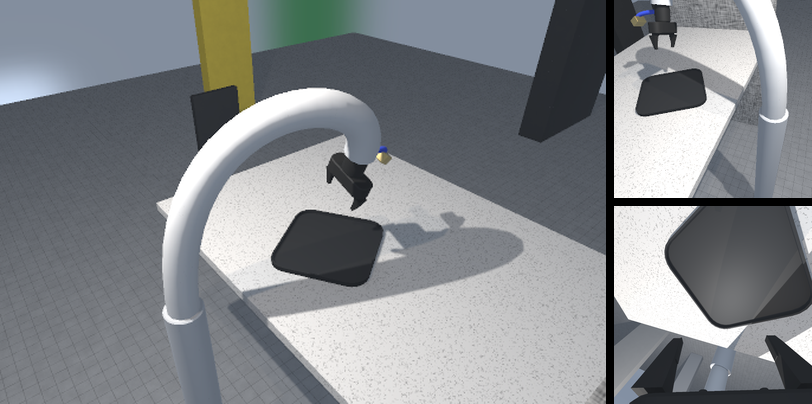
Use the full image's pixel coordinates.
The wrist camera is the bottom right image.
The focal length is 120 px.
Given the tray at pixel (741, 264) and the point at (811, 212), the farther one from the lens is the tray at pixel (741, 264).
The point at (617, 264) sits 14.5 in from the camera.
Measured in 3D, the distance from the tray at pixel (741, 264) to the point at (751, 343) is 9.6 in.
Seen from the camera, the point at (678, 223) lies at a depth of 9.3 in.
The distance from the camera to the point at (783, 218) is 6.9 in.
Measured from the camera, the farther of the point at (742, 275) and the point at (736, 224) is the point at (742, 275).
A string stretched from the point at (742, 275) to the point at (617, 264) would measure 15.4 in.
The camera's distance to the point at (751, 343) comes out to 14.0 in.
